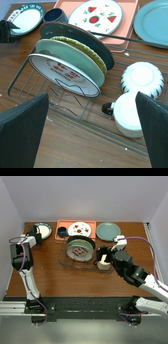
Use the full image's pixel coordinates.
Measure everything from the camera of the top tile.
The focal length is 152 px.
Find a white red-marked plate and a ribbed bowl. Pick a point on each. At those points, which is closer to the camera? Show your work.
White red-marked plate: at (63, 75), depth ≈ 41.9 cm
Ribbed bowl: at (142, 79), depth ≈ 36.8 cm
Comparison: 36.8 < 41.9
Answer: ribbed bowl
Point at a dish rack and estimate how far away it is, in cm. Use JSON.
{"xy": [24, 73], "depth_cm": 56.3}
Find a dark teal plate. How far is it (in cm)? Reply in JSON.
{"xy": [78, 35], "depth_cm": 34.6}
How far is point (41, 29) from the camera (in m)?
0.376
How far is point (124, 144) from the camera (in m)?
0.383
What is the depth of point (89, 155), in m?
0.391
